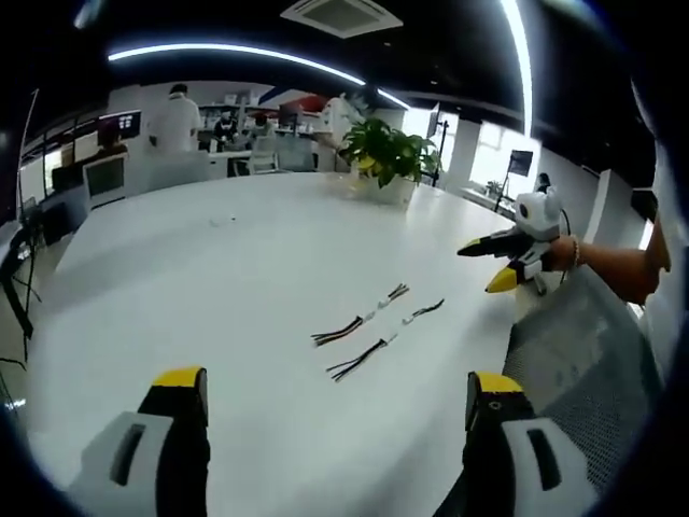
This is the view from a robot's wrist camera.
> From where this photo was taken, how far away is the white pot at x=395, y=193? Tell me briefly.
I'd estimate 78.2 cm.
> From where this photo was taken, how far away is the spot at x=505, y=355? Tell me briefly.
I'd estimate 24.3 cm.
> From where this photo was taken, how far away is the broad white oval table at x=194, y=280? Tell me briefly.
I'd estimate 28.4 cm.
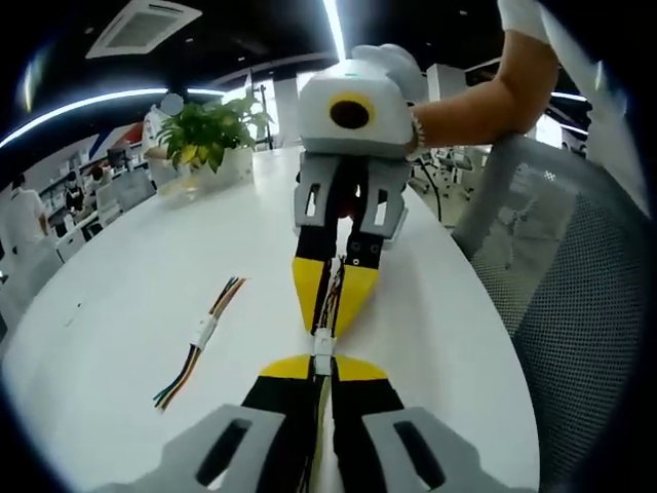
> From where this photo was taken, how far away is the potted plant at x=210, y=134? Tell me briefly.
I'd estimate 49.6 cm.
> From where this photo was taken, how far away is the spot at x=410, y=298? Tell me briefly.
I'd estimate 18.5 cm.
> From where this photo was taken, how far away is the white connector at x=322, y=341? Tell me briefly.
I'd estimate 12.9 cm.
